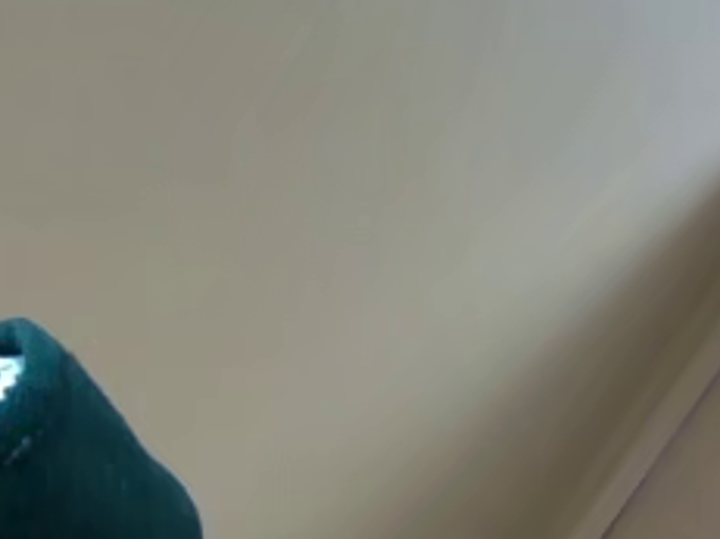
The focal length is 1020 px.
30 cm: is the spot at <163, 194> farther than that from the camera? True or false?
True
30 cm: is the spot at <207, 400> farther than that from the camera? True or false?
True
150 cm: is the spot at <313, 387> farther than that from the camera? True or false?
False
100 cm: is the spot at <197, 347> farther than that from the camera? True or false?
False
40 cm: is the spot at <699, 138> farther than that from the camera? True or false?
True
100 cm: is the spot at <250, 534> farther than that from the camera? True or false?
False
